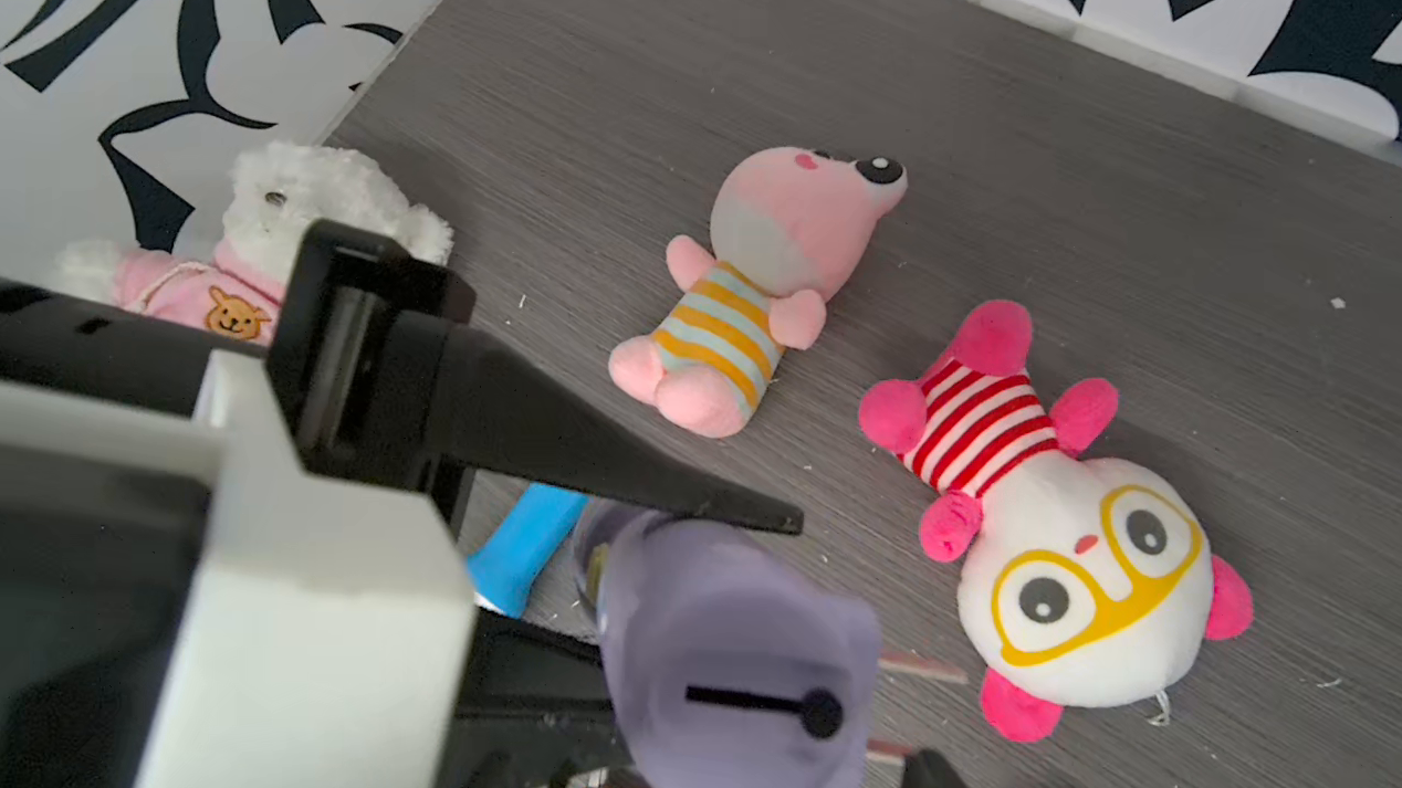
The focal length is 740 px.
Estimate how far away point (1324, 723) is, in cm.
38.3
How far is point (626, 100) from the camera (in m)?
0.596
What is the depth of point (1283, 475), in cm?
42.7
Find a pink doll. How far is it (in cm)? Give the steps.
Pixel: (802, 205)
Opposite edges: (666, 416), (826, 153)
Size in the image = sqrt((826 - 666)^2 + (416 - 153)^2) = 308 px
Real size ≈ 17.6 cm
Depth = focal length * real size / size in the image = 740 * 17.6 / 308 = 42.3 cm
